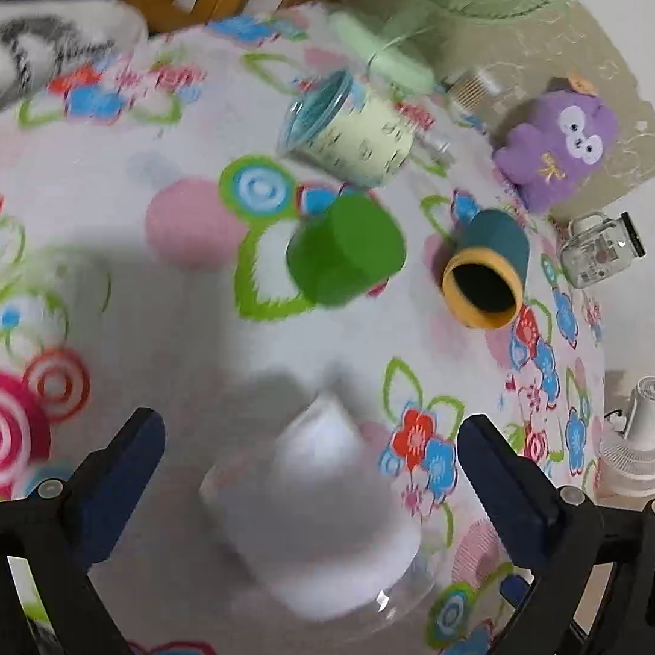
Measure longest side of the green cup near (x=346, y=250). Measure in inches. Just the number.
2.6

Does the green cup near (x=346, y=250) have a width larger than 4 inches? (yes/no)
No.

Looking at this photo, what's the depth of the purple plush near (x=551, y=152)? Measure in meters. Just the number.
0.406

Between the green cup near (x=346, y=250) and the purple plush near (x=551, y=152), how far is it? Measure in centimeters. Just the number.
43.9

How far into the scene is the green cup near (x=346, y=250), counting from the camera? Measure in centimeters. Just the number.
17.6

